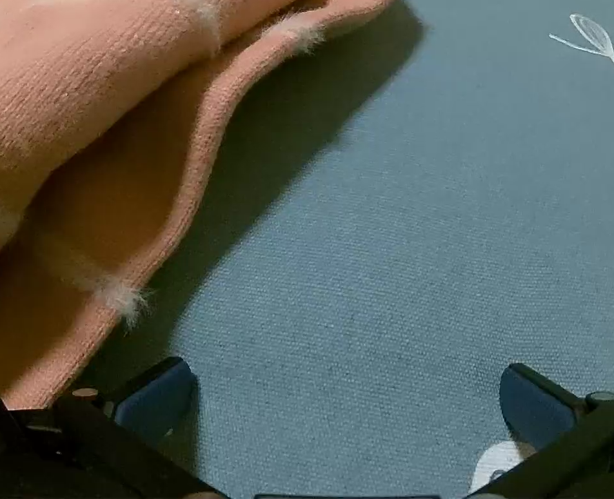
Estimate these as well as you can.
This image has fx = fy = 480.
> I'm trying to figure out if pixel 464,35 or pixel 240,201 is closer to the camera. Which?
pixel 240,201
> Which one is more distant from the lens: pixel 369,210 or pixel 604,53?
pixel 604,53
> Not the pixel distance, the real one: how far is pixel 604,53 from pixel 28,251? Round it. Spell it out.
thirty-two centimetres
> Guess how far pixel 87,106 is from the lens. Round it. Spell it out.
twelve centimetres
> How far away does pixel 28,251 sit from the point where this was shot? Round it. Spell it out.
thirteen centimetres
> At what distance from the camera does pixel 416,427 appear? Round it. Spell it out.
fourteen centimetres
